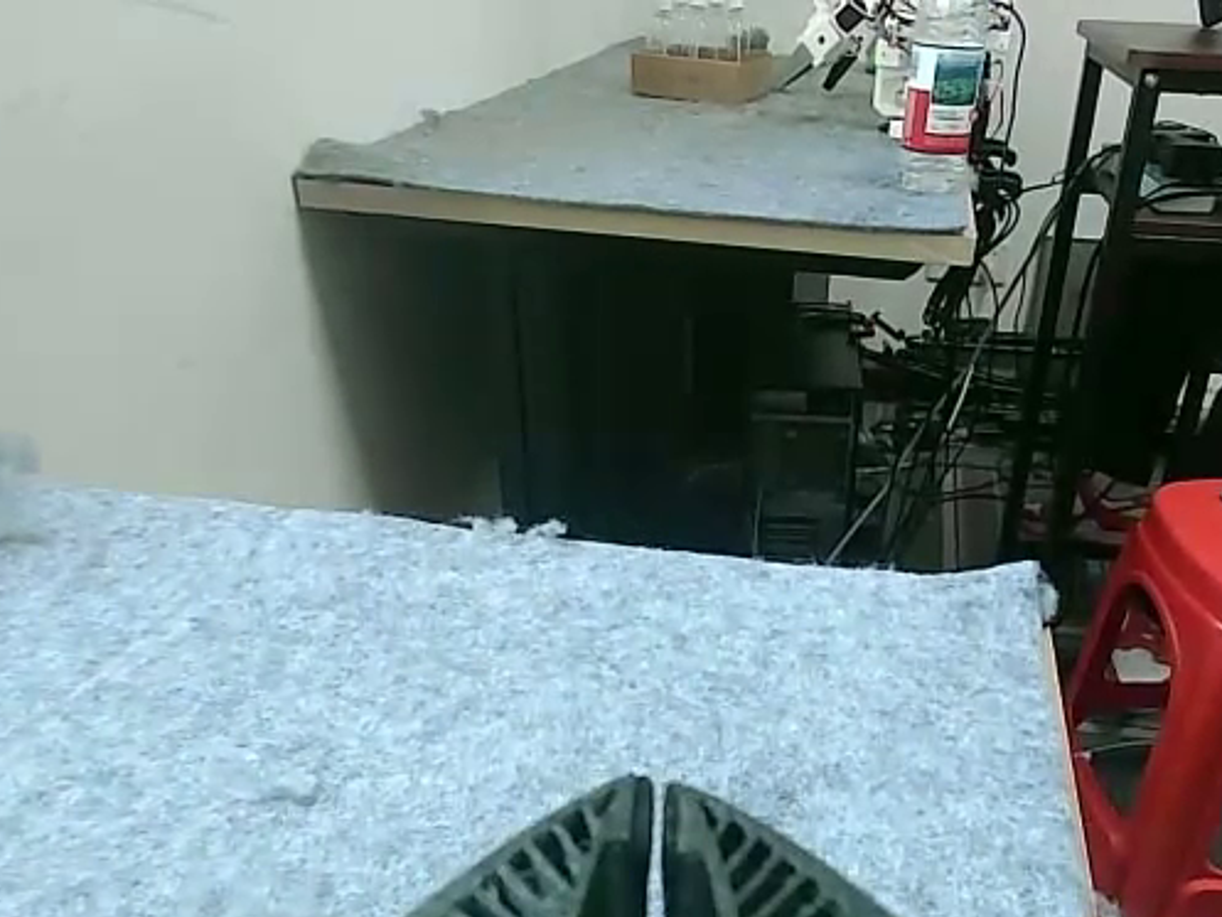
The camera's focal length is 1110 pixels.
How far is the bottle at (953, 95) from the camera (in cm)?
94.3
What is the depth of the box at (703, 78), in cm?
137.7
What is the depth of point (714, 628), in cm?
37.0
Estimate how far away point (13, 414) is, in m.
0.684
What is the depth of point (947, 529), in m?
1.960
